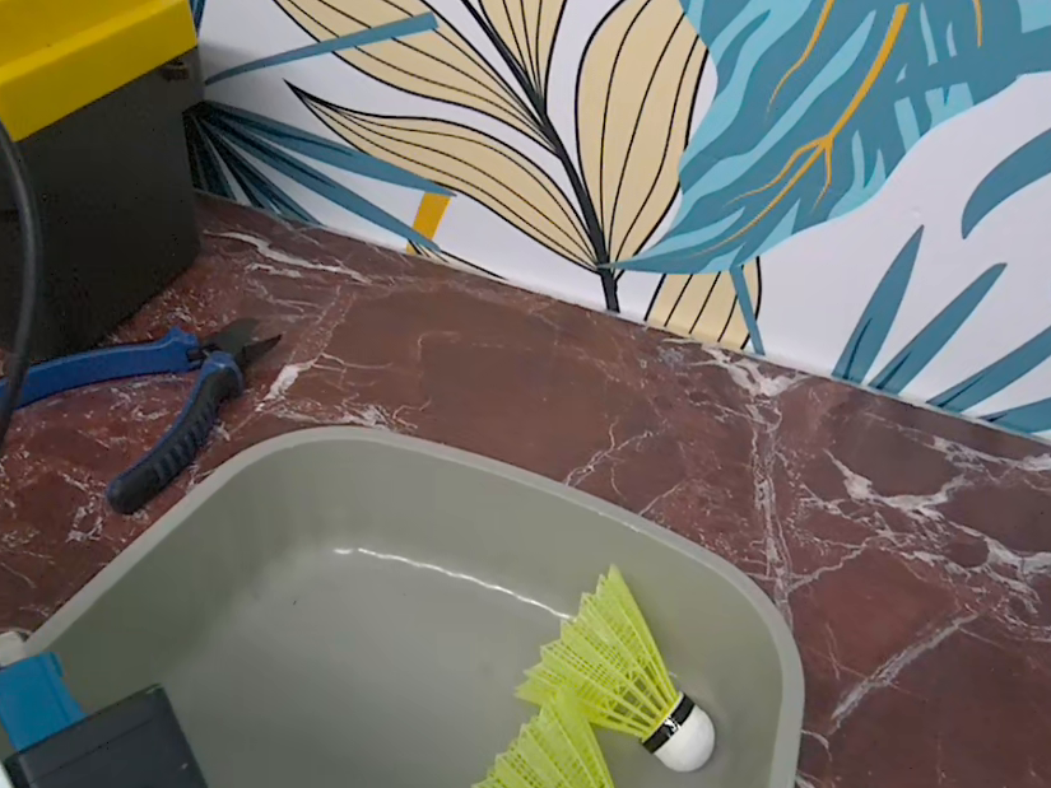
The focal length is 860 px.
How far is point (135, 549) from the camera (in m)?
0.329
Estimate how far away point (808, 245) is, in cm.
57.1
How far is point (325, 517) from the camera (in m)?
0.407
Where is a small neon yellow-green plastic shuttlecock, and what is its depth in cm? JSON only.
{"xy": [595, 671], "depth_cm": 34.2}
